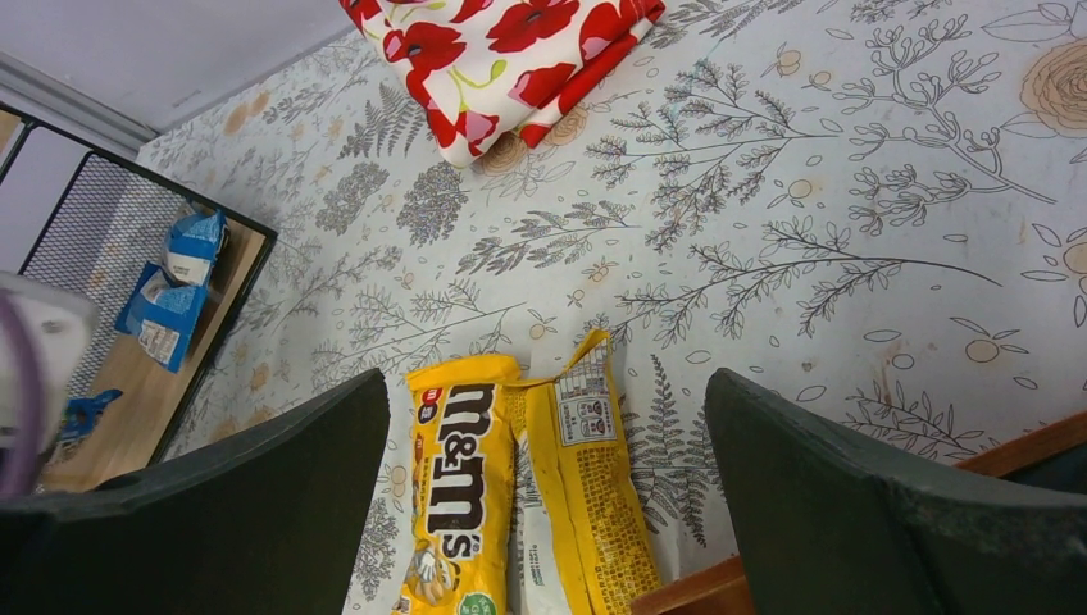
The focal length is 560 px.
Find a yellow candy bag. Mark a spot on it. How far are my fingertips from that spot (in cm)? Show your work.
Where the fingertips would meet: pixel (545, 382), depth ≈ 14.9 cm
Yellow candy bag: pixel (462, 464), depth ≈ 24.5 cm
Forward = object depth - fingertip depth = 24.5 - 14.9 = 9.6 cm
Right of the fingertips ≈ -3.7 cm
Down from the fingertips ≈ 4.8 cm
Distance = sqrt(forward^2 + right^2 + down^2) = sqrt(9.6^2 + (-3.7)^2 + 4.8^2) = 11.4 cm
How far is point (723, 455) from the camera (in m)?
0.134
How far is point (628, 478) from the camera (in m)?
0.220
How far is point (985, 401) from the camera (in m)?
0.175
